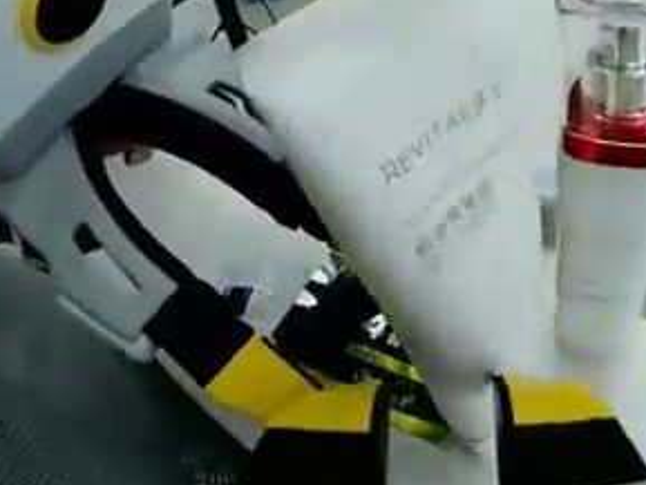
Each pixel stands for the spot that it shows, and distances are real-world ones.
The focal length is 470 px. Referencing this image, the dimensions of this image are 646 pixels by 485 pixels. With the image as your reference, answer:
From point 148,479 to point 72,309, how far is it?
0.522 feet

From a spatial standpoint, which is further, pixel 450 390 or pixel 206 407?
pixel 206 407

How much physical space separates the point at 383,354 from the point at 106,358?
195 mm

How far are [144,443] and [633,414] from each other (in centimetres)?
25.2

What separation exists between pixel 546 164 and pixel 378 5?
415 mm

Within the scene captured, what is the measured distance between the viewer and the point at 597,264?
14.4 cm

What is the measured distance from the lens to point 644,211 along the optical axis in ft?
0.391

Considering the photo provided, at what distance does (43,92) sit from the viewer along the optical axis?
10.3 cm

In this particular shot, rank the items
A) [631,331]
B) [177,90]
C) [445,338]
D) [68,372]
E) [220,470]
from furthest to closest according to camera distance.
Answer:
[68,372] → [220,470] → [631,331] → [177,90] → [445,338]

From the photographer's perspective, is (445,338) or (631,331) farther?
(631,331)

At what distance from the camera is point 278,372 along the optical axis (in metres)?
0.118

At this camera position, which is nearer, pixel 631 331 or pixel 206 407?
pixel 631 331

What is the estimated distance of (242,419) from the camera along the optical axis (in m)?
0.237

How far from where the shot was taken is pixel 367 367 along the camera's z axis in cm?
22.9

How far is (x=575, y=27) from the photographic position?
0.101 m

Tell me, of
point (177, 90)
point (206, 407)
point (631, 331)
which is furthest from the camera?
point (206, 407)

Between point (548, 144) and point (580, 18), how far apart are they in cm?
21.8

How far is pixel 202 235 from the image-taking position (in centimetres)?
35.3

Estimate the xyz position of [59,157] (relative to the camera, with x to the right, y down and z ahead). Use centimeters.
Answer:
(-7.8, -2.0, 12.1)

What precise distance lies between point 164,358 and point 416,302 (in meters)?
0.227

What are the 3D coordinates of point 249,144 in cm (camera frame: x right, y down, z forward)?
(-2.3, -2.9, 14.2)

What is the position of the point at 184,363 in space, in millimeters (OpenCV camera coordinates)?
(-37, 32, 118)

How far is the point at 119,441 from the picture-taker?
0.812 ft
